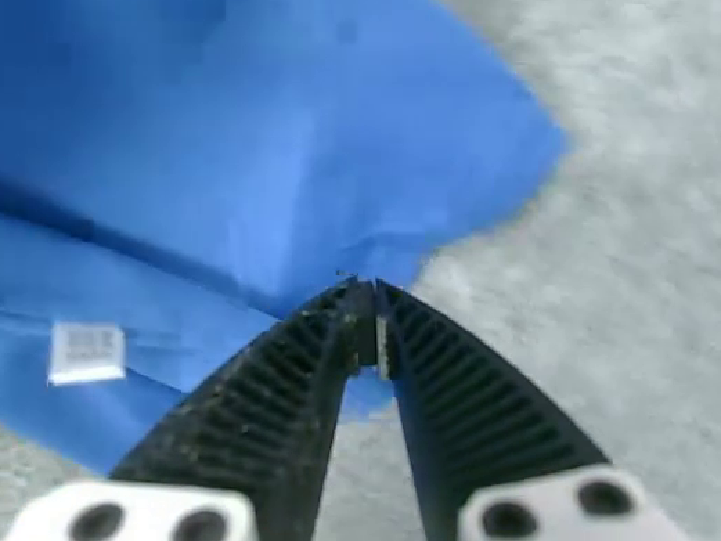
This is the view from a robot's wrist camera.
The true width of the white label is 21 mm.
Looking through the camera, the white label is about 188 mm away.
The blue shirt has a depth from the camera of 176 mm.
